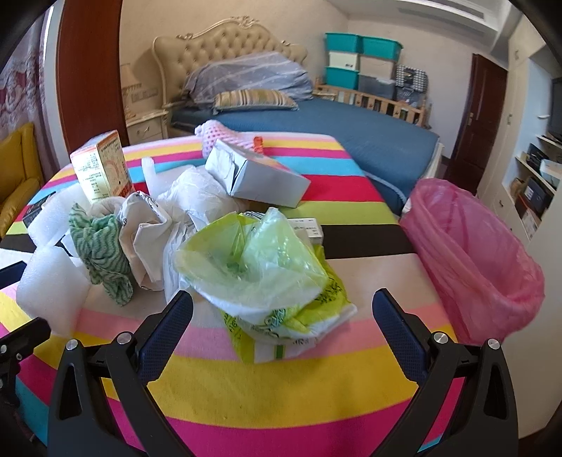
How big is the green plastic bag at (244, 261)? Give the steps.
Actual size ≈ 7.0 cm
Endpoints: (213, 222), (291, 318)
Size in the image = sqrt((291 - 213)^2 + (318 - 222)^2) = 124 px
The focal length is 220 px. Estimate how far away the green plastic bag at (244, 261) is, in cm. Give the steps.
Distance from the camera = focal length * actual size / size in the image = 220 * 7.0 / 124 = 12.4 cm
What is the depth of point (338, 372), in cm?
11.5
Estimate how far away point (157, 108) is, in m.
1.518
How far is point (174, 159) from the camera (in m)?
0.339
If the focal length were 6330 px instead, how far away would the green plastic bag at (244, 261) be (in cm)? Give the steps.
Distance from the camera = focal length * actual size / size in the image = 6330 * 7.0 / 124 = 357.3 cm
